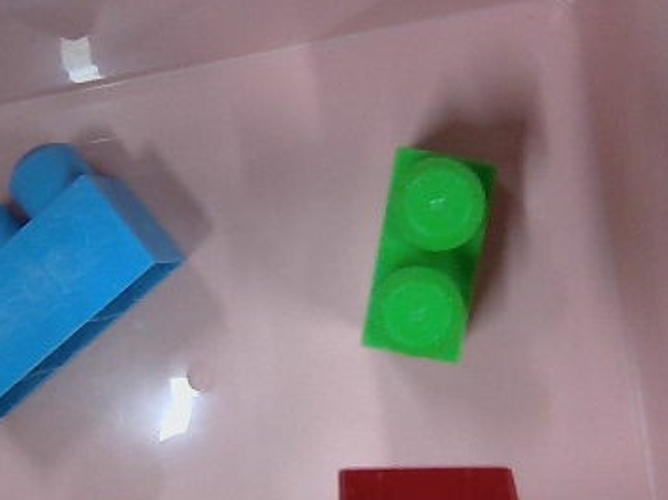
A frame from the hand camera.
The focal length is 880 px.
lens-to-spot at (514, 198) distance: 30.3 cm
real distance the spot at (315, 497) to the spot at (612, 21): 19.1 cm
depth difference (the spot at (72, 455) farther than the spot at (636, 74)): 8.7 cm
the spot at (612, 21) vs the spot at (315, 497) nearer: the spot at (612, 21)
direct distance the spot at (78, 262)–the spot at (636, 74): 18.1 cm
